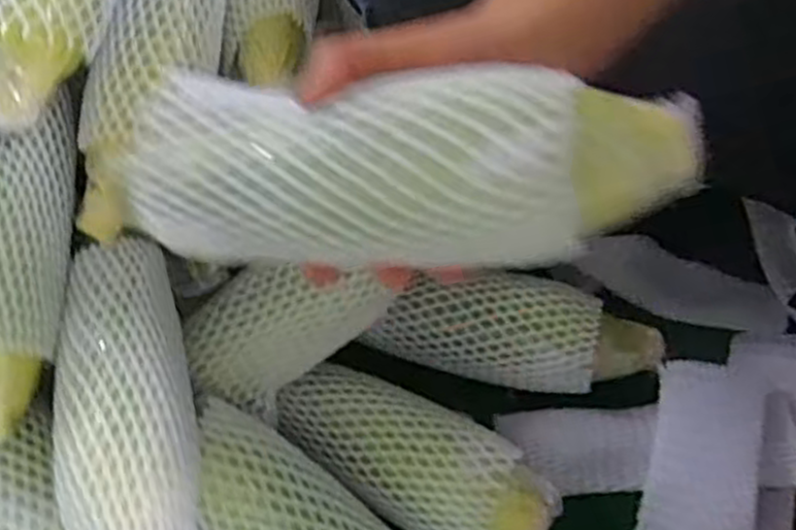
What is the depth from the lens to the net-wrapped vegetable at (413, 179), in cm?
29.9
